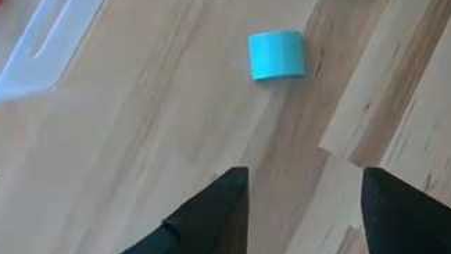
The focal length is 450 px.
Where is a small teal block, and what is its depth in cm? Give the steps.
Position in the image: (274, 46)
Edge pixels: (251, 57), (303, 52)
Apparent size = √((303 - 251)² + (57 - 52)²) = 52 px
Real size ≈ 3.5 cm
Depth = focal length · real size / apparent size = 450 · 3.5 / 52 = 30.3 cm
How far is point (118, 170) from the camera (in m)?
0.310
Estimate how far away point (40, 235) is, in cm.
30.9
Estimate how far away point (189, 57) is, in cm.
31.1
